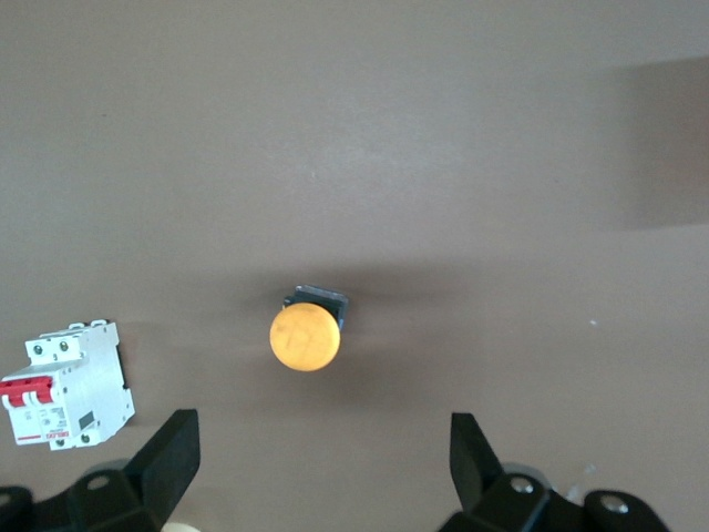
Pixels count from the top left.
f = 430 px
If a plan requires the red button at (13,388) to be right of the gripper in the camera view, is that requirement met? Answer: no
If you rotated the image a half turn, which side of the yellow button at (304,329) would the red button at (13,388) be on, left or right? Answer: right
